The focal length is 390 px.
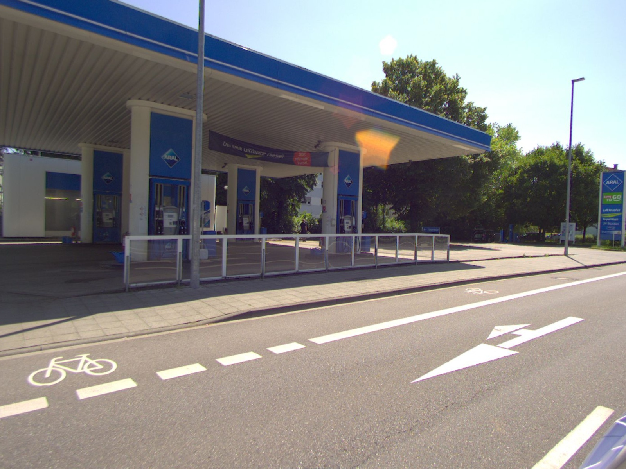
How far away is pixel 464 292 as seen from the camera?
31.0ft

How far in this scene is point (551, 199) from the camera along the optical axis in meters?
44.9

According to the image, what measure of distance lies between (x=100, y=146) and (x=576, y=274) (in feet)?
68.6

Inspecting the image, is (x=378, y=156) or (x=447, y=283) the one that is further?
(x=378, y=156)

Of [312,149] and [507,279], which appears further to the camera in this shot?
[312,149]

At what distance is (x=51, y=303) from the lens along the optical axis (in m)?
6.75

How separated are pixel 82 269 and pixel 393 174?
1137 inches

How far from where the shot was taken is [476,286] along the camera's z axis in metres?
10.5

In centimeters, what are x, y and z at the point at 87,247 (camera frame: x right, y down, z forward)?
(-1042, 59, 1804)

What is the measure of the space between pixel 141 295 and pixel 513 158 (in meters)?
55.3

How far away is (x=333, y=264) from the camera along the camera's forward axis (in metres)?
13.4

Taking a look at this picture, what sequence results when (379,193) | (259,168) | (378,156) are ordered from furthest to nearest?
(379,193) > (259,168) > (378,156)

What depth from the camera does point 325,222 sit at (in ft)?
53.6

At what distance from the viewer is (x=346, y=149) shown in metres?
16.7

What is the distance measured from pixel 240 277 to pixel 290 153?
693cm

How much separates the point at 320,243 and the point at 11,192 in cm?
1722

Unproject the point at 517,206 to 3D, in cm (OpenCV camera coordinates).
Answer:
(2307, -301, 4345)

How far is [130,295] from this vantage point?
24.8 feet

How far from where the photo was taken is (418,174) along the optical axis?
30.9m

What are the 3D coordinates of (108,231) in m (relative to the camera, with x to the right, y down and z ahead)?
(-10.00, -0.16, 19.09)

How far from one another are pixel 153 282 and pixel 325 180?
9122 mm

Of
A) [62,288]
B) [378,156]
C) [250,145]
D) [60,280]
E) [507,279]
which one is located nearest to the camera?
[62,288]

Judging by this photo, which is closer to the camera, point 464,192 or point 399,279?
point 399,279
